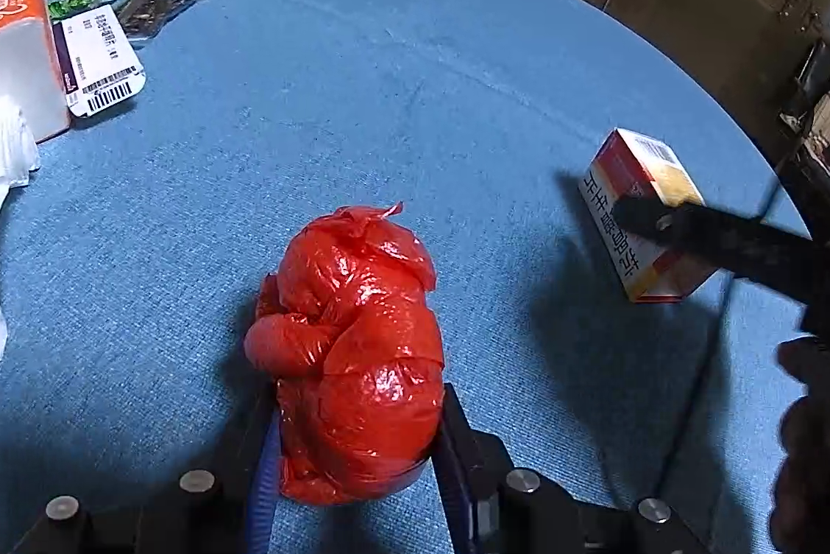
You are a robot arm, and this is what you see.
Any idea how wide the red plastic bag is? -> roughly 0.043 m
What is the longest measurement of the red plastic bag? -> roughly 0.069 m
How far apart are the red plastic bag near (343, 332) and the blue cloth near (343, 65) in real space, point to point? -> roughly 0.221 m
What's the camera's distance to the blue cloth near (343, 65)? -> roughly 0.262 m
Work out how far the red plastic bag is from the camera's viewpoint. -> roughly 0.096 m
